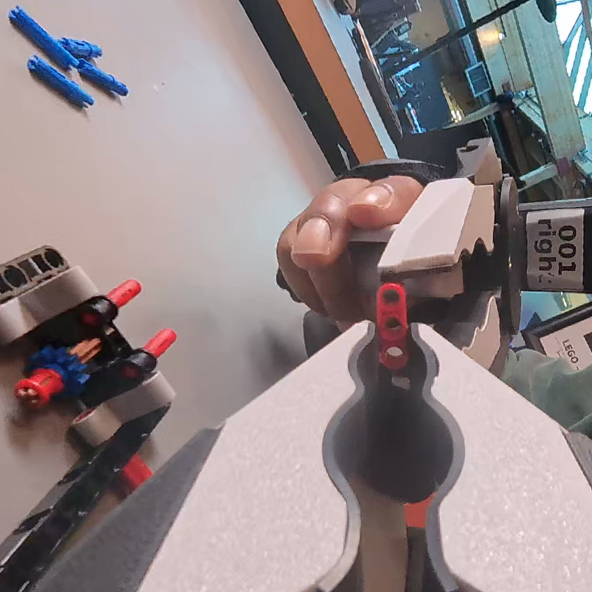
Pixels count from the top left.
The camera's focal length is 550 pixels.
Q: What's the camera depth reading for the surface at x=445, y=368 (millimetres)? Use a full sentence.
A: The estimated depth of the surface at x=445, y=368 from the camera is 109 mm.
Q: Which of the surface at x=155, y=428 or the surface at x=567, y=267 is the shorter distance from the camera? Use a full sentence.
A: Comparing the surface at x=155, y=428 with the surface at x=567, y=267, the nearer to the camera is the surface at x=155, y=428.
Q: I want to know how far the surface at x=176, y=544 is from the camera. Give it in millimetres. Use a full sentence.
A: Looking through the camera, the surface at x=176, y=544 is about 75 mm away.
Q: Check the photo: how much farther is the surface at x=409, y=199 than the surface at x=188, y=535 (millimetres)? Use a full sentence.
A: Relative to the surface at x=188, y=535, the surface at x=409, y=199 is further back by 133 mm.
